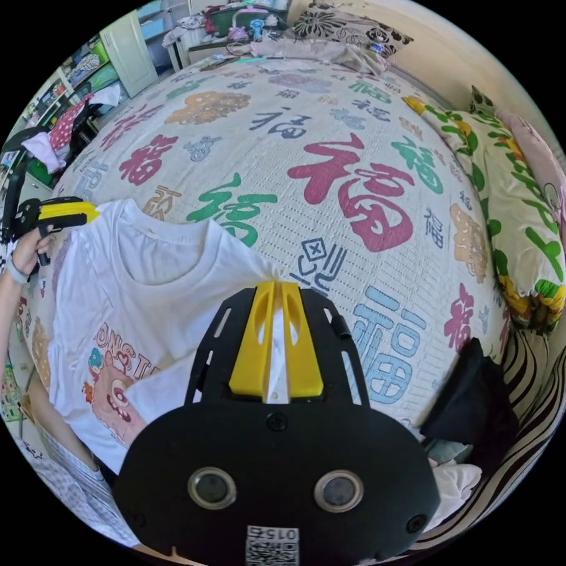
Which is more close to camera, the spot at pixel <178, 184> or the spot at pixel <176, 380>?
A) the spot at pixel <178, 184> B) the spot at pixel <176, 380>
B
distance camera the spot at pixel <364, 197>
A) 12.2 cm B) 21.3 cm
B
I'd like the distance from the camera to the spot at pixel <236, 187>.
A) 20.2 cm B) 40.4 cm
A
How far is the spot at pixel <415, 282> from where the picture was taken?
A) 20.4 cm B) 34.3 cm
A
